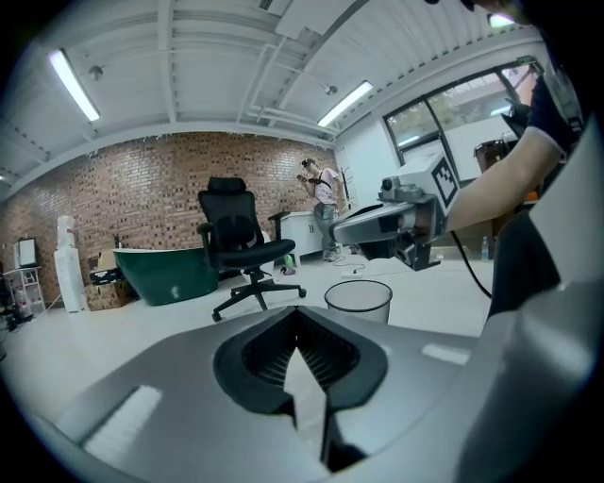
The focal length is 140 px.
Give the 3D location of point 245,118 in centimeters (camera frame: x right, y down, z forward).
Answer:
(-97.1, -229.3, 211.6)

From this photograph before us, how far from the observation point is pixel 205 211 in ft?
3.38

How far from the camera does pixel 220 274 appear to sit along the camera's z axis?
6.315 ft

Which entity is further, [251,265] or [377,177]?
[377,177]

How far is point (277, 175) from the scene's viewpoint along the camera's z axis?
247.5 centimetres

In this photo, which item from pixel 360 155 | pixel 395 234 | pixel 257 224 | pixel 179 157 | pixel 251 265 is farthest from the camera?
pixel 360 155

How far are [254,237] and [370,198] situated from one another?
2562 mm

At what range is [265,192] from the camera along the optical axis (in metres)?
2.35

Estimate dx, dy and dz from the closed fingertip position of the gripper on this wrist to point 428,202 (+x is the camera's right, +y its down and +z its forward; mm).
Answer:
(154, -100, 26)

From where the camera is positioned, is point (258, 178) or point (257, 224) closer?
point (257, 224)

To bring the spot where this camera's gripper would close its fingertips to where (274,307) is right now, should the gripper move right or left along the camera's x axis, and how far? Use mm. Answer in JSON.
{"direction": "left", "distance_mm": 176}

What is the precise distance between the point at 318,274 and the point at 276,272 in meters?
0.69

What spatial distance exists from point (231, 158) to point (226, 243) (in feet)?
5.82

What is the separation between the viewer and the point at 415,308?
0.61m

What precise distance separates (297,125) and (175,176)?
258.8 cm

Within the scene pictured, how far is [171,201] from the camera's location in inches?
63.34

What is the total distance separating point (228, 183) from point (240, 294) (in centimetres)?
98.9

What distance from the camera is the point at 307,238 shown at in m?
2.17

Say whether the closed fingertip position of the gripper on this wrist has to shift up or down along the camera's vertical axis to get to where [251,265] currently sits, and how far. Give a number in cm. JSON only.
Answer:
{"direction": "down", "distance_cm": 8.6}

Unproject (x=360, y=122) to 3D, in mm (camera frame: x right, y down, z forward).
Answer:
(1371, -2588, 2453)

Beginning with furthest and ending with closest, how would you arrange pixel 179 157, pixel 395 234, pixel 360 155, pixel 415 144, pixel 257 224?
pixel 360 155 > pixel 415 144 > pixel 179 157 > pixel 257 224 > pixel 395 234

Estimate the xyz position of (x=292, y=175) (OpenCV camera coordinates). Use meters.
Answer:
(-0.105, -1.244, 2.628)

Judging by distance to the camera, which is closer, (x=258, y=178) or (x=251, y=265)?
(x=251, y=265)

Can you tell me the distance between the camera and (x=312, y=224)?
222.3 cm

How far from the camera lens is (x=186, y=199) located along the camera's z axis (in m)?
1.72

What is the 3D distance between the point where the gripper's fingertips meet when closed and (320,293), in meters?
1.05

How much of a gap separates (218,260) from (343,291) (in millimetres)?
623
